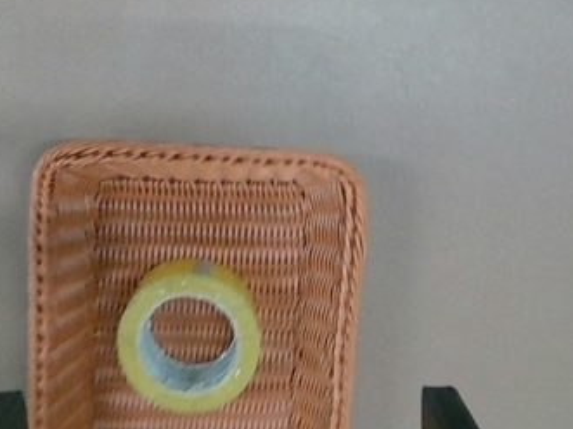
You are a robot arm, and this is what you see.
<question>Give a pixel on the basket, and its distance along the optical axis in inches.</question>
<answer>column 196, row 156, 19.2 inches</answer>
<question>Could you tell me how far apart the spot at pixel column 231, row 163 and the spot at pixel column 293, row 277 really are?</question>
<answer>About 5.0 inches.</answer>
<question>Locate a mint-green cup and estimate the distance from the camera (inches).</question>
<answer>Not found.</answer>
